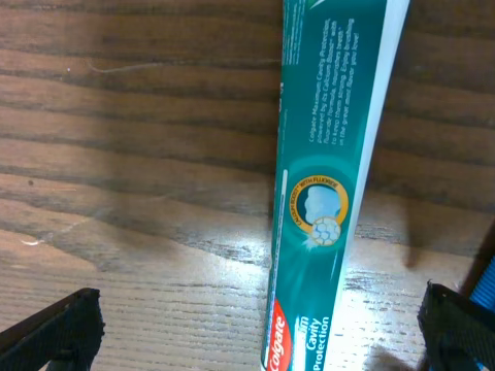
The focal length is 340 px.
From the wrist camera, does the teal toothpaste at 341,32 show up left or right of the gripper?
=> right
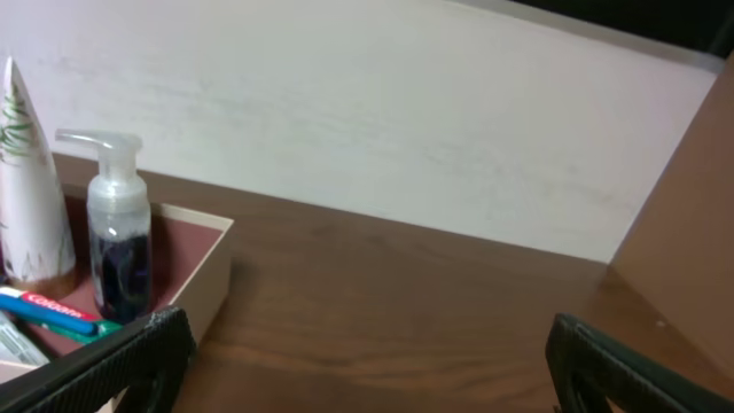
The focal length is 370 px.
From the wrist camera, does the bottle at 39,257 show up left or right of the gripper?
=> left
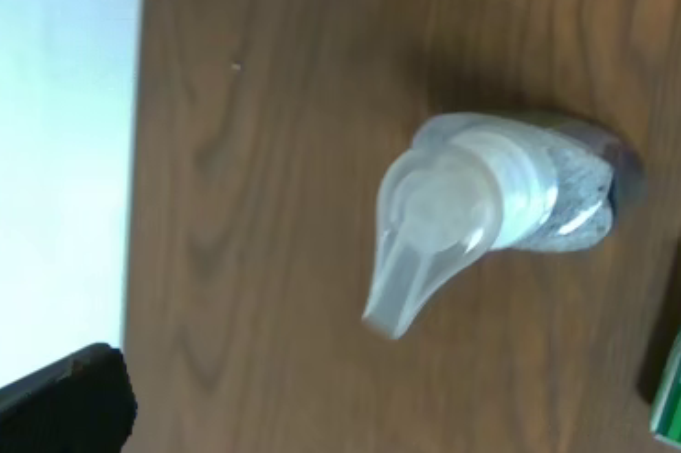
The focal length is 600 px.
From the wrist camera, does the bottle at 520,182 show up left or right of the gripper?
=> right
